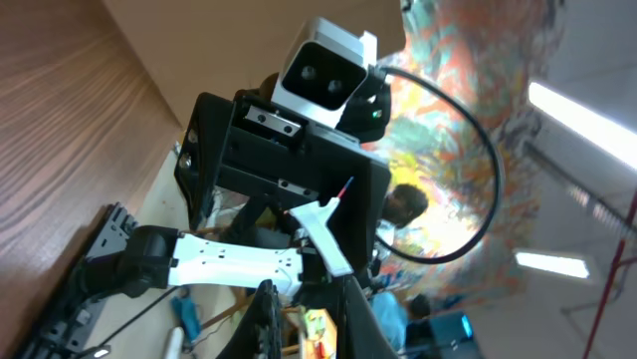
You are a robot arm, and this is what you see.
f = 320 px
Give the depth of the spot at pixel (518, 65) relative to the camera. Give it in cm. 211.8cm
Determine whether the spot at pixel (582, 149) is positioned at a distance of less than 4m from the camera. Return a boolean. true
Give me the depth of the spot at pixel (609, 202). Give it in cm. 217.3cm
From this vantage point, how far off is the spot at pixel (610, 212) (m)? 2.141m
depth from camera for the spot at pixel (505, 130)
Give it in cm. 237.2cm
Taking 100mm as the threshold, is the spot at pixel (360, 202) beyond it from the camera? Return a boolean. true
